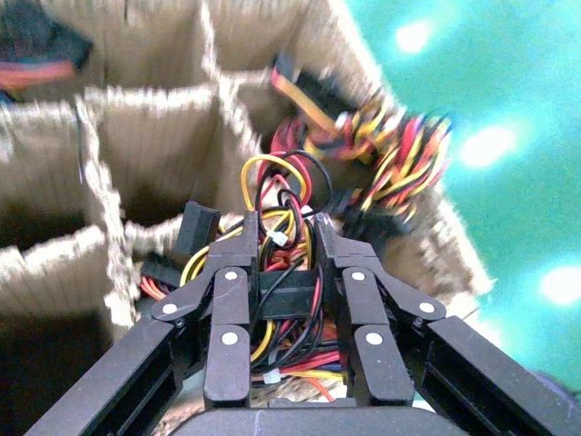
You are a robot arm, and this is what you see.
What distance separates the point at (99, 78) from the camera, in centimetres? Around 27.7 cm
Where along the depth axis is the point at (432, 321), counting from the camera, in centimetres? Around 9.4 cm
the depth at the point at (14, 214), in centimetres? Around 26.3 cm
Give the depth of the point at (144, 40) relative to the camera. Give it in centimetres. Around 27.4 cm
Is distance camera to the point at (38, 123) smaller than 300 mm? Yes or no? Yes
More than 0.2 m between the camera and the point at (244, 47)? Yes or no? Yes
